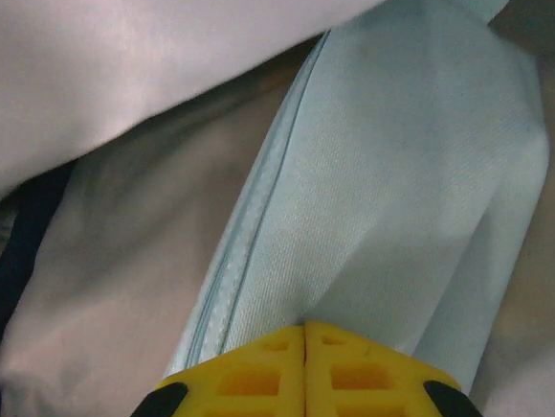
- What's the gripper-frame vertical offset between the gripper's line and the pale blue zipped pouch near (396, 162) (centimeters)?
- Up 3.9 centimetres.
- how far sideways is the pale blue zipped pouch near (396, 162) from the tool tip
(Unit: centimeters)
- Right 2.4 centimetres.
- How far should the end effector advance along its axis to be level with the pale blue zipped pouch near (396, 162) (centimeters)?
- ~2.5 centimetres.
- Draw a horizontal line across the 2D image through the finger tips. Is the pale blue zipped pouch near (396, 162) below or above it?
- Above.
